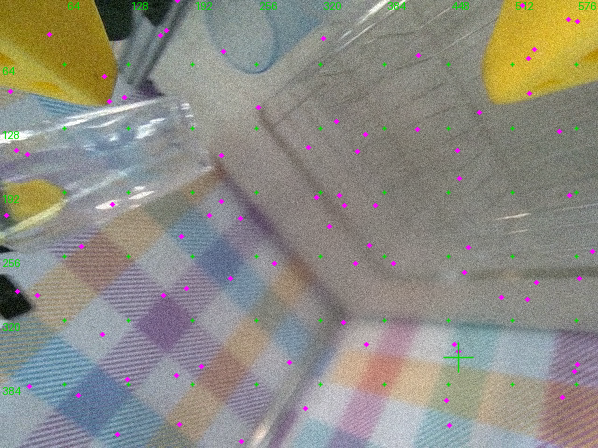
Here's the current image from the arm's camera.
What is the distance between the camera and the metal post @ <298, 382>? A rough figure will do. Approximately 0.88 m.
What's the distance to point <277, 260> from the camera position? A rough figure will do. Approximately 0.93 m.
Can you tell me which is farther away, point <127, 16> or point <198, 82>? Point <198, 82>.
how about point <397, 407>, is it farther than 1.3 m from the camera No.
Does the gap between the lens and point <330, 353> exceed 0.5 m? Yes.
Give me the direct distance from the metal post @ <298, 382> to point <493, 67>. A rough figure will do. Approximately 0.89 m.
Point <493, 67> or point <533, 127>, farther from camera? Point <533, 127>.
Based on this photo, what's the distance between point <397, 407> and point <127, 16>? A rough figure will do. Approximately 0.75 m.
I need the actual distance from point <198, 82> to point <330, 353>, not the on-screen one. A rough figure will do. Approximately 0.69 m.
